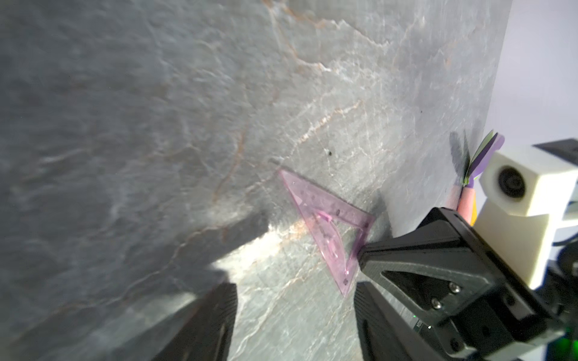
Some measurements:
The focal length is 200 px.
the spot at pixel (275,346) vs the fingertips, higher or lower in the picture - lower
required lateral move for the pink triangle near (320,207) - right
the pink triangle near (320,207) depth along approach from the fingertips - 45mm
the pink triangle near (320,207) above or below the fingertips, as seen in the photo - above
